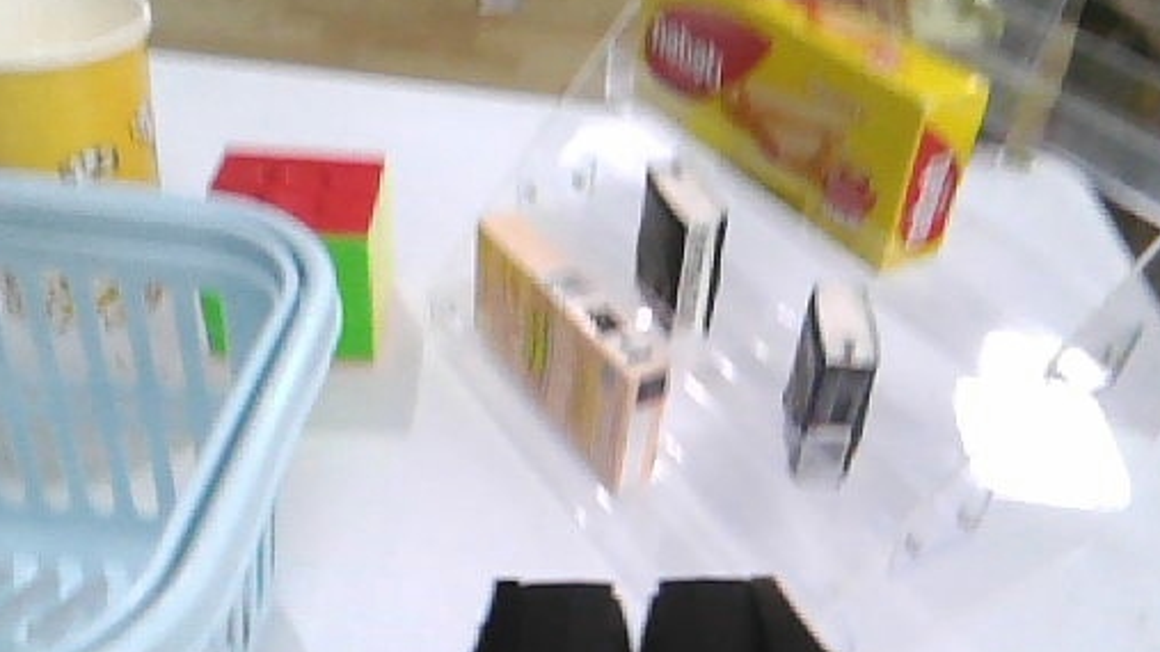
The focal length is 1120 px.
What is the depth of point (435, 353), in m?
0.65
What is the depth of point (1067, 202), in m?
0.86
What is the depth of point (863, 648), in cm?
52.1
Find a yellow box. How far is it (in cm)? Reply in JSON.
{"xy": [859, 122], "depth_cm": 47.0}
